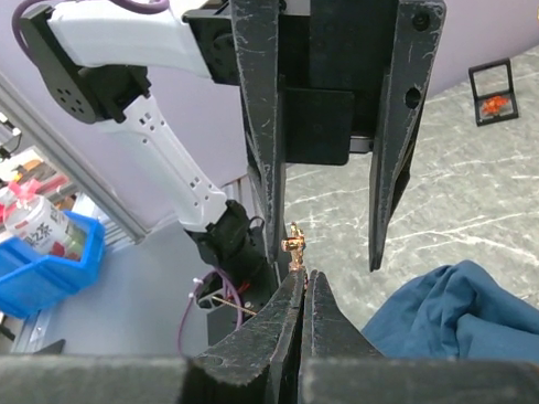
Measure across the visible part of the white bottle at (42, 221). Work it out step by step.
Physical size ≈ 8.5 cm
Edge pixels: (24, 240), (56, 208)
Size in the image = sqrt((56 - 24)^2 + (240 - 208)^2) = 45 px
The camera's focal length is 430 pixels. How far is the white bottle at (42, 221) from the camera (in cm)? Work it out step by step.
Depth = focal length * physical size / size in the image = 430 * 8.5 / 45 = 81.2 cm
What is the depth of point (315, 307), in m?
0.10
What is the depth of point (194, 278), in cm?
78.6
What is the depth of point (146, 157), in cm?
52.7
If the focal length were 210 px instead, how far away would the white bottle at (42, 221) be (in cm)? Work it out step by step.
Depth = focal length * physical size / size in the image = 210 * 8.5 / 45 = 39.7 cm
